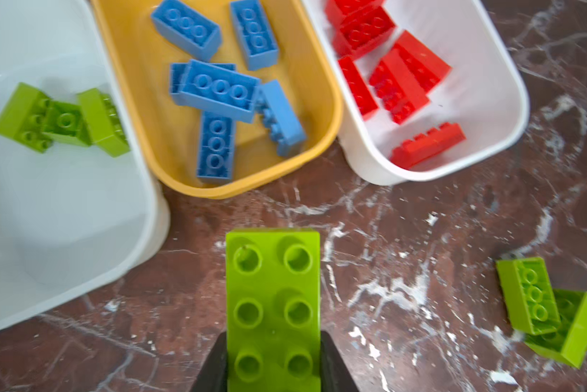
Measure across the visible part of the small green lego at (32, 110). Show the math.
Physical size: about 4.7 cm
Opposite edges: (18, 142), (41, 91)
Apparent size = sqrt((41 - 18)^2 + (142 - 91)^2) = 56 px
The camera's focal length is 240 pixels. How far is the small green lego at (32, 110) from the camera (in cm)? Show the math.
Distance from the camera = focal length * physical size / apparent size = 240 * 4.7 / 56 = 20.1 cm
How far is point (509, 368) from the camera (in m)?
0.240
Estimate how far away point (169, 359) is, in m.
0.219
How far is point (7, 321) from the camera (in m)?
0.156
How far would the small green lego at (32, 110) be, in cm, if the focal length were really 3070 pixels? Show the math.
Distance from the camera = focal length * physical size / apparent size = 3070 * 4.7 / 56 = 257.7 cm
